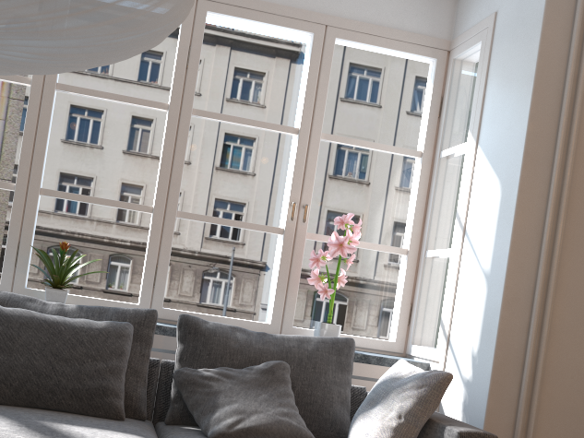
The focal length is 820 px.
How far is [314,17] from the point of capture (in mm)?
4383

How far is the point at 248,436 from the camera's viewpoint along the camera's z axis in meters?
3.05

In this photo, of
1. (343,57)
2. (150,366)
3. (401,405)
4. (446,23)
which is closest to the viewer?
(401,405)

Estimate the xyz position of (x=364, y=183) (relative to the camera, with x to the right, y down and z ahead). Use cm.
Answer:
(477, -227, 5478)

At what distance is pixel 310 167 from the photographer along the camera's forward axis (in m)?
4.33

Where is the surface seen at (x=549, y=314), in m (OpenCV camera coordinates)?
(1.08, 0.41, 3.51)

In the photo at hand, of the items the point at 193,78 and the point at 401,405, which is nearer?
the point at 401,405

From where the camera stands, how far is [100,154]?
5846 centimetres

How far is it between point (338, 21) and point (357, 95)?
2037 inches

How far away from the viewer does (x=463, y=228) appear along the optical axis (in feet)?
13.0

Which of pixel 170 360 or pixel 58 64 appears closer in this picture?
pixel 58 64

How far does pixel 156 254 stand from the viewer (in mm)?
4099

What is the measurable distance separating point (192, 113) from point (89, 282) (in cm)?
5517

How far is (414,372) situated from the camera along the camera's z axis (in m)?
3.20

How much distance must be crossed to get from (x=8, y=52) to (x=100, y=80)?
5930 cm

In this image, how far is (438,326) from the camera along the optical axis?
2873cm

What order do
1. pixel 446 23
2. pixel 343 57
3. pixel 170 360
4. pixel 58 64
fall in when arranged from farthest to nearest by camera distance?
1. pixel 343 57
2. pixel 446 23
3. pixel 170 360
4. pixel 58 64

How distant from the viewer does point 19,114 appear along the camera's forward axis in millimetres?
57366

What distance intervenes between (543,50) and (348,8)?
119cm

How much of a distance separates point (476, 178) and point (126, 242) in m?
55.3

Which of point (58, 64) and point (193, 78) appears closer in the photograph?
point (58, 64)

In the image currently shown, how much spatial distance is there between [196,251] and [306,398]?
5453 centimetres

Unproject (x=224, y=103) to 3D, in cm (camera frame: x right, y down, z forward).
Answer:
(-481, -815, 5859)
